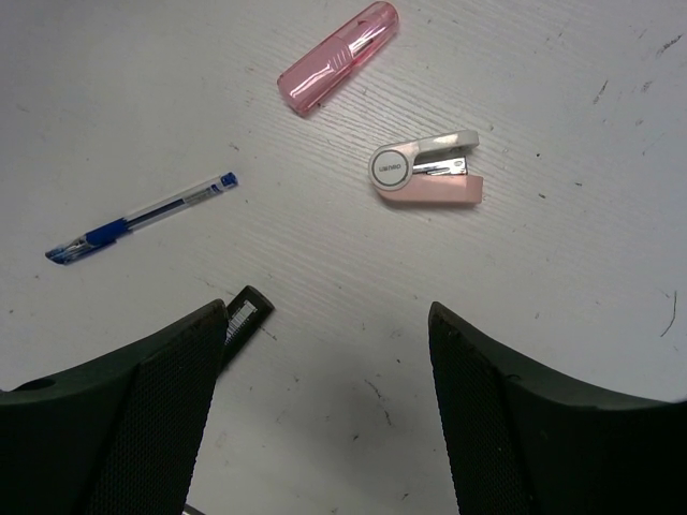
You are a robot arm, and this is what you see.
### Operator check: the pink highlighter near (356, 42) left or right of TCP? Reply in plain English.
The pink highlighter near (356, 42) lies to the gripper's right.

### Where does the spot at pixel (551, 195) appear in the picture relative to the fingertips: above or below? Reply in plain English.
The spot at pixel (551, 195) appears above the fingertips in the picture.

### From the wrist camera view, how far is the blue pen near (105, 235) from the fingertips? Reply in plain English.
The blue pen near (105, 235) sits 215 mm from the gripper's fingertips.

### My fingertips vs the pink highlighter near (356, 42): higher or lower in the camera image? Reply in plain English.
In the camera image, the fingertips appear lower than the pink highlighter near (356, 42).

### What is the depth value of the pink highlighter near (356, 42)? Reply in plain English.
Along the camera's viewing axis, the pink highlighter near (356, 42) is 255 mm out.

